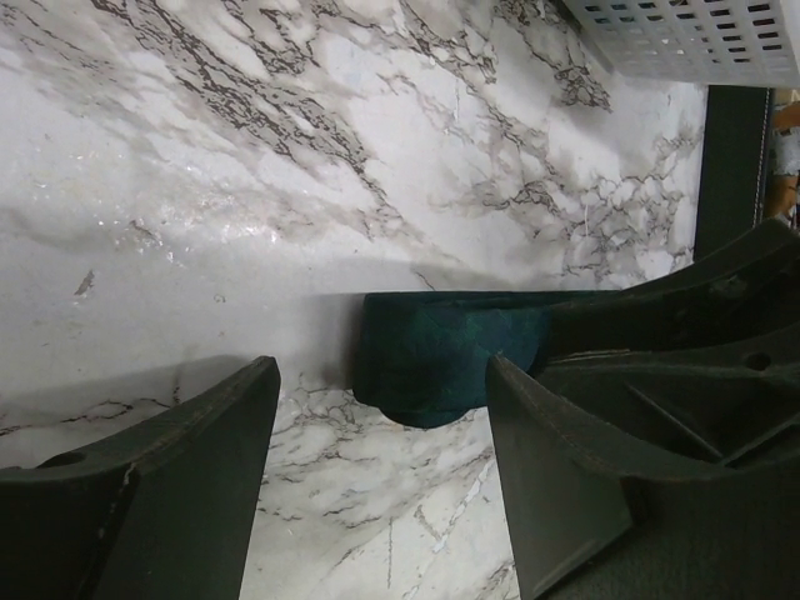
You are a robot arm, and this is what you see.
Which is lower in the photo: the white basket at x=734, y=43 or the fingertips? the fingertips
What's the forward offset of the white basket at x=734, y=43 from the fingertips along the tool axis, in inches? 6.1 in
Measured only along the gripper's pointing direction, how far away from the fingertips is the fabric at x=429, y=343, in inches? 0.4 in
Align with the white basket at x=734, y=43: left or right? right
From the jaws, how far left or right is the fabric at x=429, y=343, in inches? right: 0.6 in
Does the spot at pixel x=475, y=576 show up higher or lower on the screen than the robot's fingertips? lower
